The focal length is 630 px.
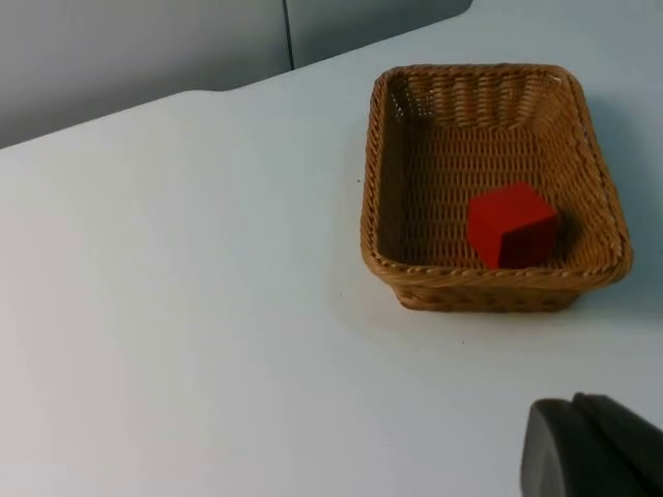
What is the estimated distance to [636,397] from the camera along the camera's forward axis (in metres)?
0.457

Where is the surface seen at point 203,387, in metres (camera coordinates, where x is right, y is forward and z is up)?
(-0.099, 0.478, -0.096)

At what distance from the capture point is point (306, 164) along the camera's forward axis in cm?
66.1

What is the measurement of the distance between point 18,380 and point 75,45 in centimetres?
39.9

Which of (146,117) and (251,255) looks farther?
(146,117)

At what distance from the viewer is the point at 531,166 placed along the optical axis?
2.042ft

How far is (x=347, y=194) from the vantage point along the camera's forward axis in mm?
623

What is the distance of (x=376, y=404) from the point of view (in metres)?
0.464

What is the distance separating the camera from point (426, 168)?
24.85 inches

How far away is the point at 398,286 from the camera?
19.39 inches

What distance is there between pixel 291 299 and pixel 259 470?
14.9 centimetres

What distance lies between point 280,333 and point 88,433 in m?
0.155

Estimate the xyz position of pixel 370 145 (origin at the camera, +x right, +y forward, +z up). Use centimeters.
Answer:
(3.2, 57.5, 10.4)

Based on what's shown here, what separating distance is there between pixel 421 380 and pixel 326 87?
420mm

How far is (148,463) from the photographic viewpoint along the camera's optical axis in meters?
0.440

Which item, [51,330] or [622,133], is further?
[622,133]

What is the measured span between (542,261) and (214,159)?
0.348 meters

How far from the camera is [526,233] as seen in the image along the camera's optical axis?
502 mm

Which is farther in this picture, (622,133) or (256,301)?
(622,133)

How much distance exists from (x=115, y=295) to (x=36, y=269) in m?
0.084

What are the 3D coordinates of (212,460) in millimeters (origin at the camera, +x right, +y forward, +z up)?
(-84, 440, -138)
